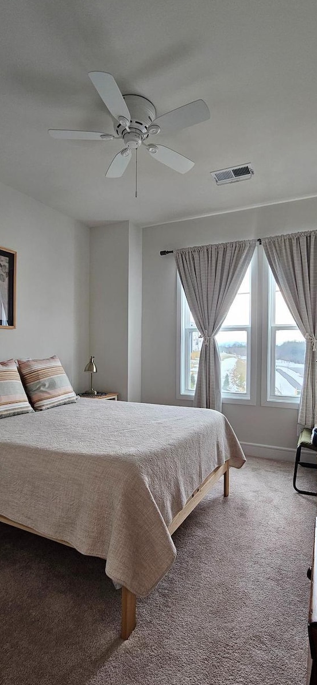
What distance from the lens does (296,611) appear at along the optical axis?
63.1 inches

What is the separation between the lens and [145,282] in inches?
183

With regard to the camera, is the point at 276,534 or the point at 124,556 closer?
the point at 124,556

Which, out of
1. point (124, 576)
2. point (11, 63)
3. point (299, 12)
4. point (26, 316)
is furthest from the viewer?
point (26, 316)

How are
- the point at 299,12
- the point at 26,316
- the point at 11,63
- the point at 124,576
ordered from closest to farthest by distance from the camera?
1. the point at 124,576
2. the point at 299,12
3. the point at 11,63
4. the point at 26,316

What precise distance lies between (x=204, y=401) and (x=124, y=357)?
1137 mm

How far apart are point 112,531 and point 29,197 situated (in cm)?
343

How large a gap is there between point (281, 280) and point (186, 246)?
1.28 metres

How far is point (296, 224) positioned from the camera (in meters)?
3.74

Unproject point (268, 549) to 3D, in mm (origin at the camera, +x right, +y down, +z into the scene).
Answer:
(672, 1265, 2108)

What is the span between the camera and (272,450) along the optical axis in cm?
383

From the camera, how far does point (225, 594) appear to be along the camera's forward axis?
1723 mm

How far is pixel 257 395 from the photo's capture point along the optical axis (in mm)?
3905

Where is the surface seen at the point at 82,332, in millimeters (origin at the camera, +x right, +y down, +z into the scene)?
(-967, -125, 4527)

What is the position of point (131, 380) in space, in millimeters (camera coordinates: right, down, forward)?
(-343, 486, 4438)

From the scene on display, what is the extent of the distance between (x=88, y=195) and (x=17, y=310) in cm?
139

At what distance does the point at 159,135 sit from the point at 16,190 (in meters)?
1.73

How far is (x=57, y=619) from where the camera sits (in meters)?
1.55

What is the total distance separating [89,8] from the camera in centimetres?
168

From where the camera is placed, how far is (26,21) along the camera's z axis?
1757 millimetres

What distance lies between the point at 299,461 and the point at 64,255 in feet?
11.4

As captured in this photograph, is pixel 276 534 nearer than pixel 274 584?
No

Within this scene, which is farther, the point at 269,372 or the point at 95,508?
the point at 269,372
